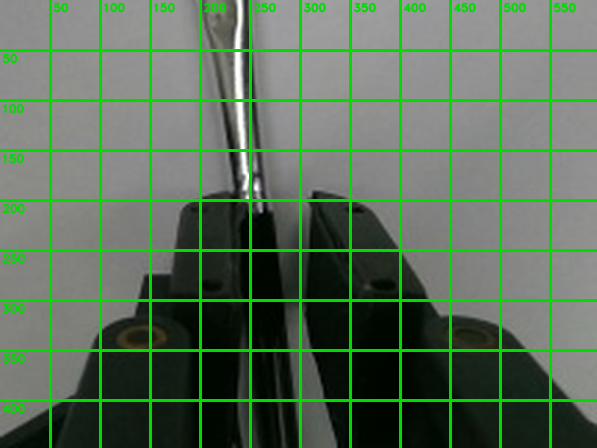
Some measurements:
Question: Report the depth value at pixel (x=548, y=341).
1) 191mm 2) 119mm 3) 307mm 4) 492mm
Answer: 2)

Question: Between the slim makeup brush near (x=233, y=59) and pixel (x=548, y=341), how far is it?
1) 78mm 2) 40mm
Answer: 1)

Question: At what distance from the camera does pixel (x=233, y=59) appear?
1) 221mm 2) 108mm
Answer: 2)

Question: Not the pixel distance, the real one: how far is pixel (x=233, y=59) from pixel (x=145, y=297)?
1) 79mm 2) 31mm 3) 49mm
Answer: 3)

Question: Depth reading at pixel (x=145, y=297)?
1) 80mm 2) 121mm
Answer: 1)

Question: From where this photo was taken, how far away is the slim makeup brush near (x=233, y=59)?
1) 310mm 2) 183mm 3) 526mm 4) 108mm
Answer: 4)

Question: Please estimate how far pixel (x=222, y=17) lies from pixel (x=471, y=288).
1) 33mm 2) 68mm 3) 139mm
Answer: 2)

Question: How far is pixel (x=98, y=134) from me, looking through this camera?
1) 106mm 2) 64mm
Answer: 1)

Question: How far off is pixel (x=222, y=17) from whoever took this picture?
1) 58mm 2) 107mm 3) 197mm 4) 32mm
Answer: 2)

